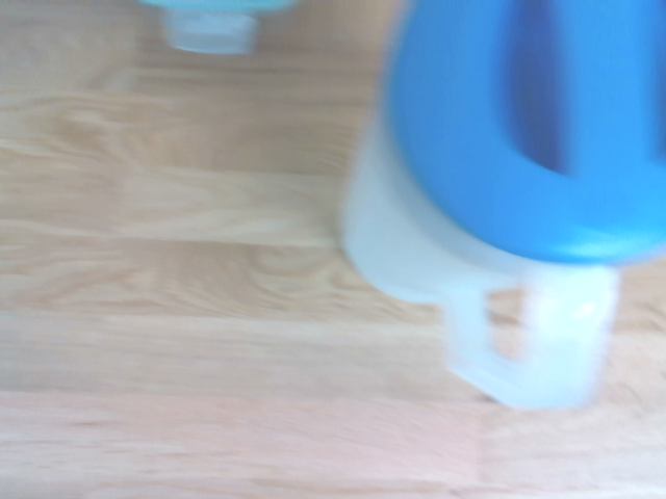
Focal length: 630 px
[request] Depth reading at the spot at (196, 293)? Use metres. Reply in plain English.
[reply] I'd estimate 0.421 meters.
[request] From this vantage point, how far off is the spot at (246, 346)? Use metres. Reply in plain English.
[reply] About 0.419 meters.
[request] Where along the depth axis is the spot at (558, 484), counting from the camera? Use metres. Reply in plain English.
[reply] Estimated at 0.423 meters.
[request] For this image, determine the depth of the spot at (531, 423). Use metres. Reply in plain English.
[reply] The spot at (531, 423) sits about 0.427 meters away.
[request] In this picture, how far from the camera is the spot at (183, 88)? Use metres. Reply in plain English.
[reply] The camera is 0.441 meters from the spot at (183, 88).
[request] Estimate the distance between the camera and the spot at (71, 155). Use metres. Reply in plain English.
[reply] It's 0.428 meters away.
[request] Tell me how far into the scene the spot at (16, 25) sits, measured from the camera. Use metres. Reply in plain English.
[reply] 0.437 meters from the camera.
